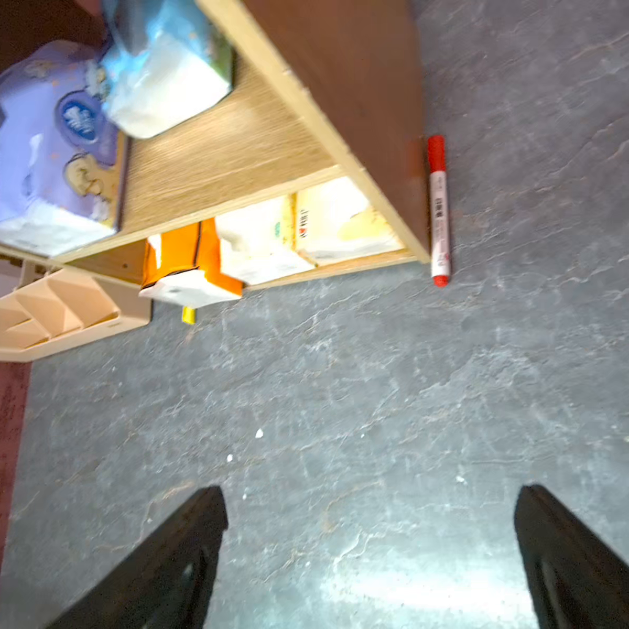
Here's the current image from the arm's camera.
If a laser pointer held at the purple tissue pack @ (x=43, y=193) put its dot on the pale yellow tissue pack @ (x=344, y=230), in which direction across the image was it shining, right or left?
(A) left (B) right
B
With x increasing toward the image's left edge, which of the purple tissue pack @ (x=43, y=193) or the pale yellow tissue pack @ (x=344, y=230) has the smaller x?
(A) the purple tissue pack (B) the pale yellow tissue pack
B
